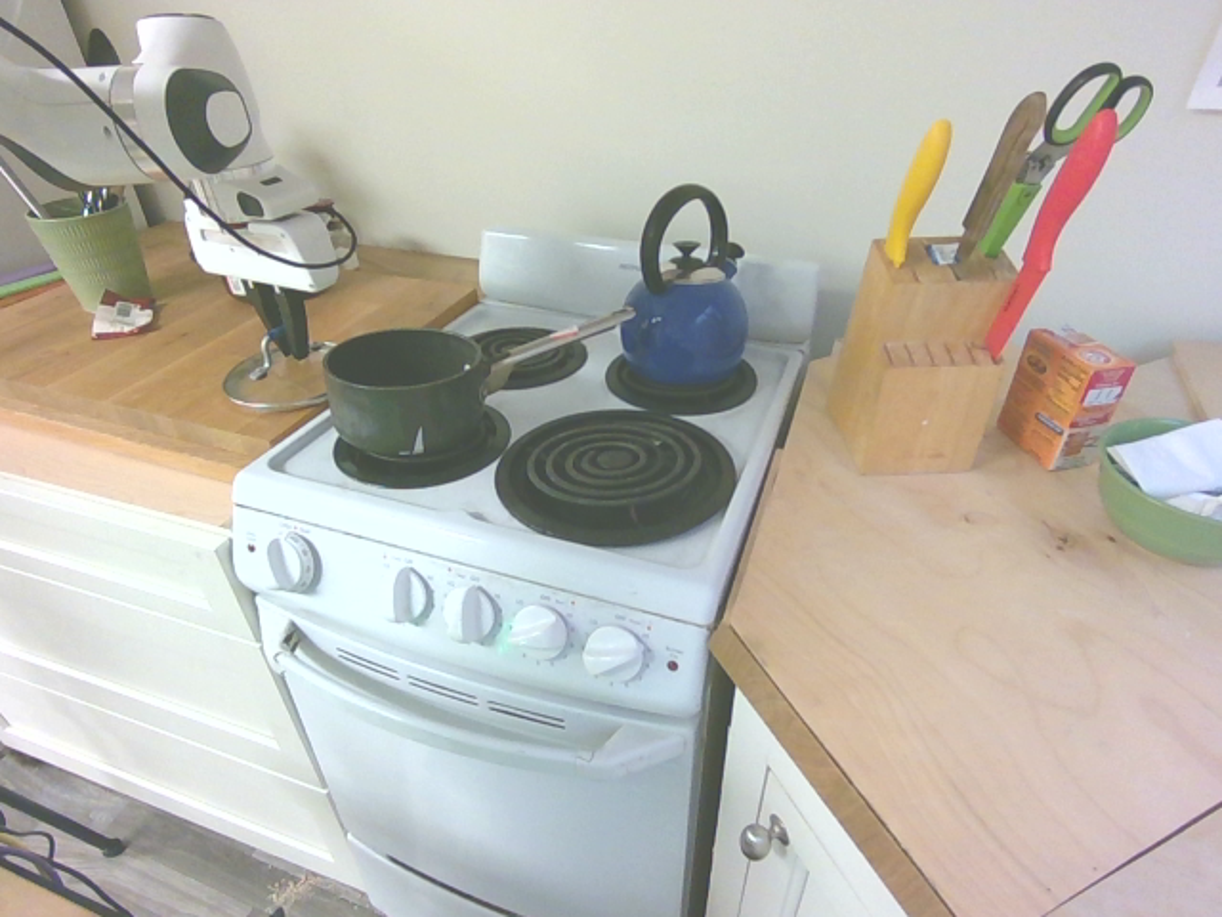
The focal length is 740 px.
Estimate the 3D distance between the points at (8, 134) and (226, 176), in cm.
17.1
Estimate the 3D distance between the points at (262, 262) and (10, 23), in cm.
34.8
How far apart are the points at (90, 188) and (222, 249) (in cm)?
15.0
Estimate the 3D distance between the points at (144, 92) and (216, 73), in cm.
7.3
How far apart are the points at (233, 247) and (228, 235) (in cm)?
1.3
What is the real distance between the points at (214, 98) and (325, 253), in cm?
16.8
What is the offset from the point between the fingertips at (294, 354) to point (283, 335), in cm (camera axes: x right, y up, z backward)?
-1.0, 2.2, 0.7
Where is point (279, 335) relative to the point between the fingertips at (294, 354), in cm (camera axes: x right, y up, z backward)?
-1.3, 2.1, 1.2
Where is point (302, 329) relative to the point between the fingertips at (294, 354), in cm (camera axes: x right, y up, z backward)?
2.1, 2.5, 2.9
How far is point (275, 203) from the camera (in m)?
0.72
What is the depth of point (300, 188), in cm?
74.6
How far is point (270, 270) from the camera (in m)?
0.79
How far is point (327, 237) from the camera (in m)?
0.77
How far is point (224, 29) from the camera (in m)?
0.70
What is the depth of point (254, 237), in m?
0.78
